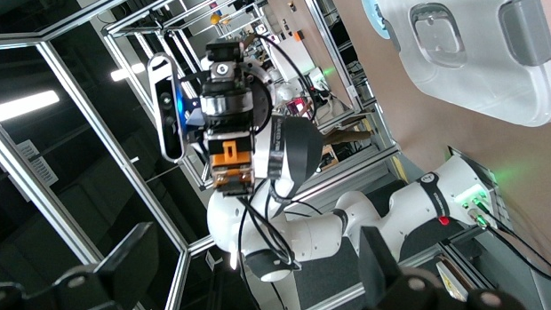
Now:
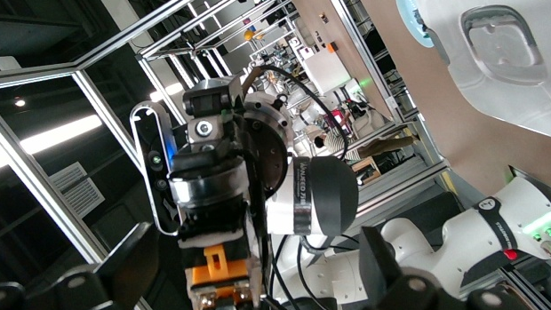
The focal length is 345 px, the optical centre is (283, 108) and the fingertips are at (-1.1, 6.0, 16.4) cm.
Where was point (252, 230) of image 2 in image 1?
[252, 139]
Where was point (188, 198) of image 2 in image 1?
[215, 110]
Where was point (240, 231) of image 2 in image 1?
[247, 132]
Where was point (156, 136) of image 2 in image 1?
[168, 81]
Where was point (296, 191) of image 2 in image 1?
[272, 139]
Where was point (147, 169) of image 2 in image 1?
[159, 108]
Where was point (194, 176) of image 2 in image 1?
[219, 95]
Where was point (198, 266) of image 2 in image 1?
[218, 153]
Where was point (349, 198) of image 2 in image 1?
[314, 153]
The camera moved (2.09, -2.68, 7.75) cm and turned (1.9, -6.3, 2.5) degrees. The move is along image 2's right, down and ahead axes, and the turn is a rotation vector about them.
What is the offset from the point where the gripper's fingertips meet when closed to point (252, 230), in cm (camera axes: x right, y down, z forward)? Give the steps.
Match in image 1: (252, 139)
Lens distortion: small
Without the rotation = (252, 139) rotated by (-1.9, 6.3, -2.5) degrees = (292, 151)
Parallax in y = 151 - 230 = -79 px
Pixels from centre = 151 - 108 = 43 px
Depth = (focal length × move down - pixels from centre × move ahead) / parallax = (345 × (-2.68) - 43 × 7.75) / (-79) = (-924.6 - 333.25) / (-79) = -1257.85 / (-79) = 15.9 cm
Right of the camera = (x - centre x) × depth / focal length = (252 - 283) × 15.9 / 345 = -1.4 cm
Down from the camera = (y - centre y) × depth / focal length = (230 - 108) × 15.9 / 345 = 5.6 cm
From the fingertips = (right, down, depth) - fingertips = (-1.4, 5.6, 15.9) - (-1.1, 6.0, 16.4) = (-0.3, -0.4, -0.5) cm
If I closed now, would that point be between the fingertips? yes
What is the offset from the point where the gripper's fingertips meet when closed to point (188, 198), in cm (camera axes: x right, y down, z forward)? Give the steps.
Match in image 1: (215, 110)
Lens distortion: small
Without the rotation = (215, 110) rotated by (-1.9, 6.3, -2.5) degrees = (254, 123)
Parallax in y = 123 - 198 = -75 px
Pixels from centre = 123 - 108 = 15 px
Depth = (focal length × move down - pixels from centre × move ahead) / parallax = (345 × (-2.68) - 15 × 7.75) / (-75) = (-924.6 - 116.25) / (-75) = -1040.85 / (-75) = 13.9 cm
Right of the camera = (x - centre x) × depth / focal length = (188 - 283) × 13.9 / 345 = -3.8 cm
Down from the camera = (y - centre y) × depth / focal length = (198 - 108) × 13.9 / 345 = 3.6 cm
From the fingertips = (right, down, depth) - fingertips = (-3.8, 3.6, 13.9) - (-1.1, 6.0, 16.4) = (-2.7, -2.4, -2.5) cm
If I closed now, would that point be between the fingertips? no
